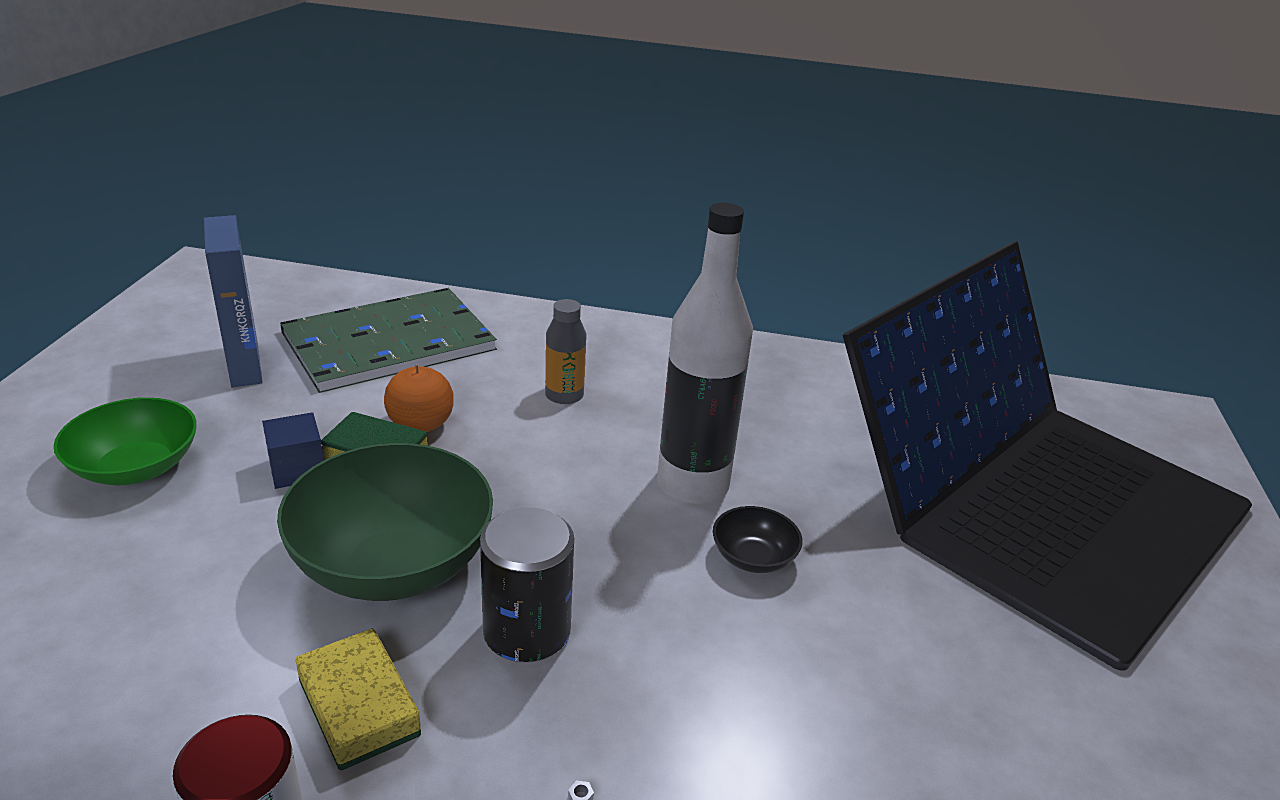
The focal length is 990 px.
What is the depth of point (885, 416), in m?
0.954
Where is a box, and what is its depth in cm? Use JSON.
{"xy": [232, 300], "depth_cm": 106.0}
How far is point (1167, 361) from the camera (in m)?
2.672
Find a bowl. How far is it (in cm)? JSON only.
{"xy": [126, 440], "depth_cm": 101.3}
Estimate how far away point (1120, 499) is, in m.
1.031
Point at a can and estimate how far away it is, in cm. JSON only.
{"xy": [526, 583], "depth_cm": 76.1}
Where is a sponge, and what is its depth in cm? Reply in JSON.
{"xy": [358, 698], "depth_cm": 74.1}
